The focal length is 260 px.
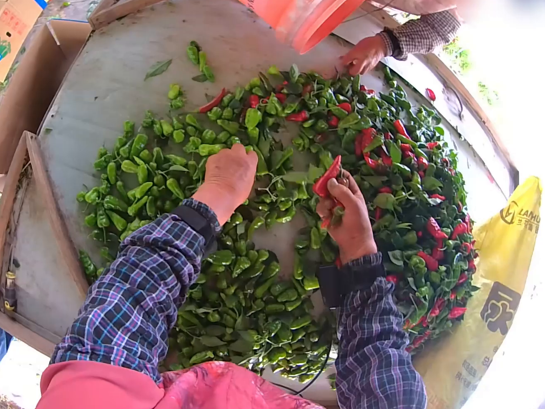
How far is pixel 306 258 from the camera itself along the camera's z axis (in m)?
0.509

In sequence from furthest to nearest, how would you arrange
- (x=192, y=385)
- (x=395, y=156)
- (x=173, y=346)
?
(x=395, y=156), (x=173, y=346), (x=192, y=385)

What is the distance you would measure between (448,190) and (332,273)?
35.2 cm

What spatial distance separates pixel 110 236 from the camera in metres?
0.392

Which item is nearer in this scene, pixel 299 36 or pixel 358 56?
pixel 299 36

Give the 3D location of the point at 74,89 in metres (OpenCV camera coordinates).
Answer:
(-0.402, -0.251, 0.381)

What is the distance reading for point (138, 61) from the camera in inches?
16.71

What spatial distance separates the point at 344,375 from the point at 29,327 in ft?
2.034

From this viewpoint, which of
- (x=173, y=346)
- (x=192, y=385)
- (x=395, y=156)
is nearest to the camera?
(x=192, y=385)

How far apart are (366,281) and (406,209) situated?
0.189 m

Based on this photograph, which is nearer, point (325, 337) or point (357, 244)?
point (357, 244)

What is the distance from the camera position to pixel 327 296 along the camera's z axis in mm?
379

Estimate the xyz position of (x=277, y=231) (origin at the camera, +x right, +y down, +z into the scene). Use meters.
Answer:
(0.010, 0.052, 0.502)

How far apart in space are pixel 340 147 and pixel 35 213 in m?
0.659

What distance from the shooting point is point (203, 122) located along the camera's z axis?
0.468 metres

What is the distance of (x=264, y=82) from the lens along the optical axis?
49.0 cm

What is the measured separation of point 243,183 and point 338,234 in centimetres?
17.3

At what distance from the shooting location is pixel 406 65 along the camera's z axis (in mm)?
634

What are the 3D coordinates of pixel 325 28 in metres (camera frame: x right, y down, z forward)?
(0.157, -0.424, 0.514)

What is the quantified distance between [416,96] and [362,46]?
29.4 centimetres

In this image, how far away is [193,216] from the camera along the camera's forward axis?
0.308 meters

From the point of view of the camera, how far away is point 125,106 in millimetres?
413

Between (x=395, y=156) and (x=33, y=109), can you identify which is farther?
(x=33, y=109)
